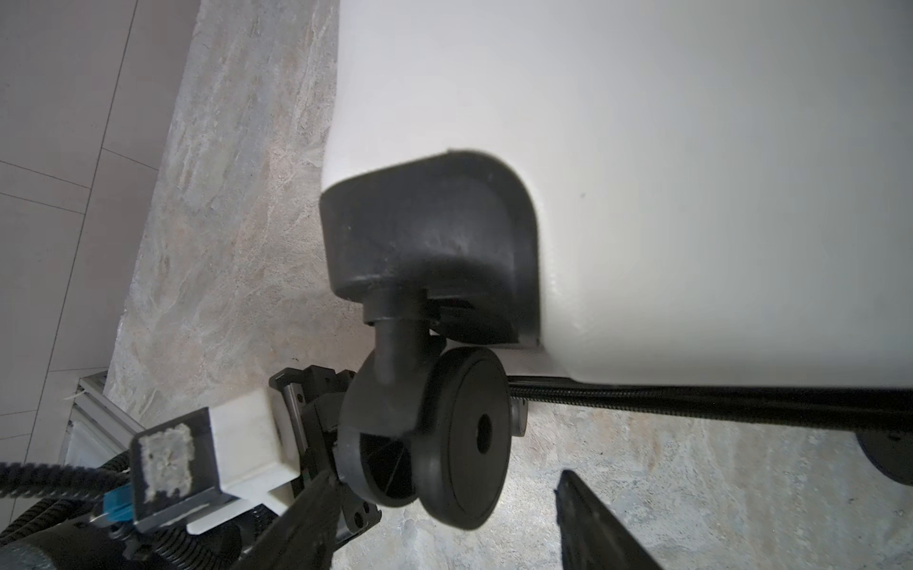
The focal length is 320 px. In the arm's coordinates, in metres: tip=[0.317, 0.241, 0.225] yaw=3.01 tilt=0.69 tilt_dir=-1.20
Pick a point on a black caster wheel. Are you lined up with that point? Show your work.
Black caster wheel: pixel (366, 458)
Going straight down, the gripper lands at: (435, 490)
Gap right in the image ≈ -0.021 m
Gap up in the image ≈ 0.007 m
Image right, in the arm's axes = (cos(yaw), sin(yaw)) = (cos(3.01), sin(3.01)) = (-0.991, 0.131)
Image up, in the arm's axes = (-sin(yaw), cos(yaw)) = (-0.131, -0.991)
Move = gap right · image right + gap up · image up = -0.021 · (-0.991, 0.131) + 0.007 · (-0.131, -0.991) = (0.020, -0.010) m
Target = tip + move = (0.317, 0.241) + (0.020, -0.010) = (0.337, 0.231) m
Distance to move = √(0.020² + (-0.010)²) = 0.022 m
Lined up (within 0.02 m)? 0.022 ≥ 0.02, so no
